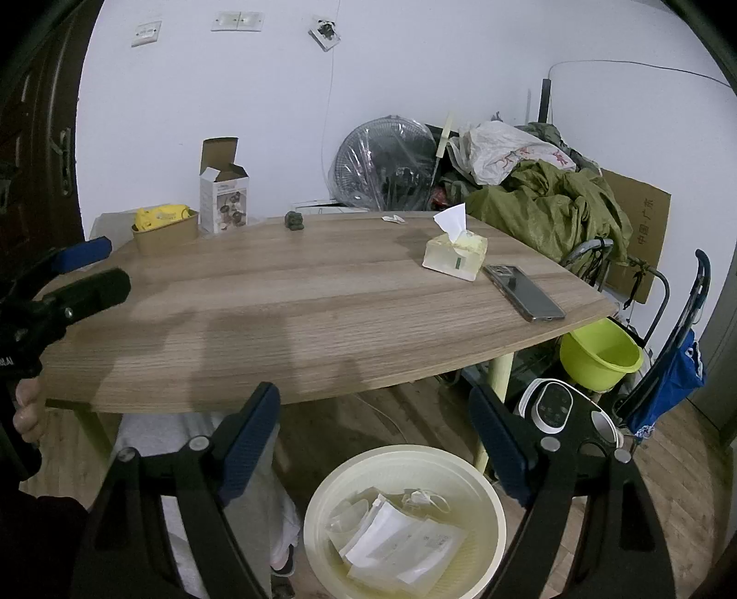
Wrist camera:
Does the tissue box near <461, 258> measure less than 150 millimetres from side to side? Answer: Yep.
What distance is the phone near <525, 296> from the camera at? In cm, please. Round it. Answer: 39 centimetres.
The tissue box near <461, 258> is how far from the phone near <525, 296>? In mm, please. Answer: 119 millimetres.
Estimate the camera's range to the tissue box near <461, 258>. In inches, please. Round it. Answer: 17 inches.
